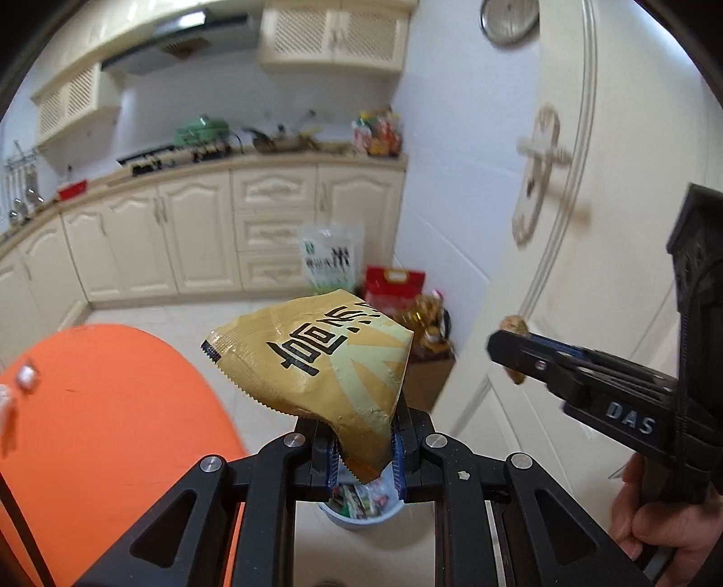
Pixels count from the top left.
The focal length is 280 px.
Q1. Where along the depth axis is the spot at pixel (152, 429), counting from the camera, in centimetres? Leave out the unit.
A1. 16.4

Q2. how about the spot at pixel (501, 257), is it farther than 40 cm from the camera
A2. Yes

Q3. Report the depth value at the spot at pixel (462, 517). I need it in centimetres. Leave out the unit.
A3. 4.1

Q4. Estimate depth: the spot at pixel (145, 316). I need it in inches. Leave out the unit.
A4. 48.6

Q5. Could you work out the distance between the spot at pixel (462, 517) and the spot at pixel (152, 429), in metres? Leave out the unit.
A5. 0.232

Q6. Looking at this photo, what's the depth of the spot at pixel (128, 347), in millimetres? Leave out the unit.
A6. 228

